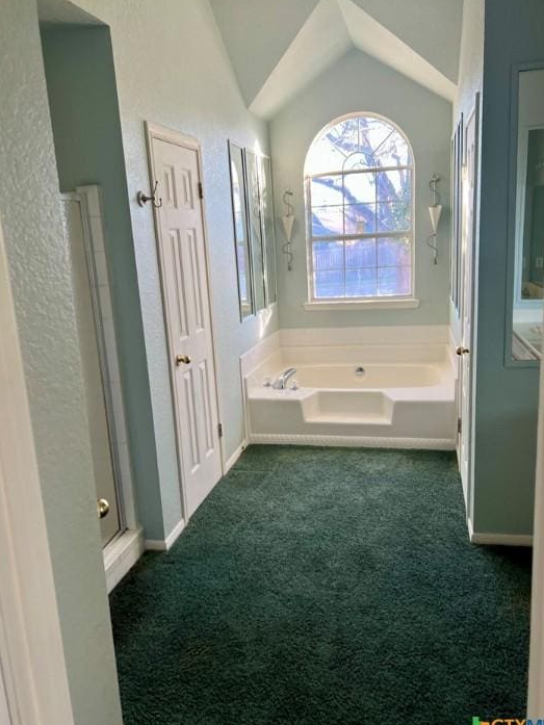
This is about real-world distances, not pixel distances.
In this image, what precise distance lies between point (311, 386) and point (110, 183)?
2.94 metres

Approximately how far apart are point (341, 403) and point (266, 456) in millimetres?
725

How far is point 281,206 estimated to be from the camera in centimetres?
497

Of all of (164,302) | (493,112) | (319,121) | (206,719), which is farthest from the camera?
(319,121)

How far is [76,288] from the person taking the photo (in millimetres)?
2368

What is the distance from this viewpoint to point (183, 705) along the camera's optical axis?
176cm

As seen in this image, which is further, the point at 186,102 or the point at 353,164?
the point at 353,164

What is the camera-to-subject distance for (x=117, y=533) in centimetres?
260

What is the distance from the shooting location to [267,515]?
9.70 feet

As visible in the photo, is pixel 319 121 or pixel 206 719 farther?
pixel 319 121

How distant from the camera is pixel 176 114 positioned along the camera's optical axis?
9.20 ft

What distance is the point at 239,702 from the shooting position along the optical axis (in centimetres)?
175

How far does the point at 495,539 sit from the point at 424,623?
27.9 inches

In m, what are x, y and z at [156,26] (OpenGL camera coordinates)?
(-0.56, 1.64, -2.58)

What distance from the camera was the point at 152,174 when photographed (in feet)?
8.26

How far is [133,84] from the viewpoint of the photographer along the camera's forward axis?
2368 millimetres

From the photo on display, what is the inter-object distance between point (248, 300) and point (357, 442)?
1350 mm

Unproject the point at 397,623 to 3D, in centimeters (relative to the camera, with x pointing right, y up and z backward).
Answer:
(49, -101, -206)

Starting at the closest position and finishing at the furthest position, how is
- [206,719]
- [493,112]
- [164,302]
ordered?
[206,719] → [493,112] → [164,302]

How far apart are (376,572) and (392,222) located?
132 inches

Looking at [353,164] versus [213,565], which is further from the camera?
[353,164]

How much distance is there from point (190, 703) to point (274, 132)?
14.6 feet

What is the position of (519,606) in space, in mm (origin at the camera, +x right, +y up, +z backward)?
(982, -969, -2110)
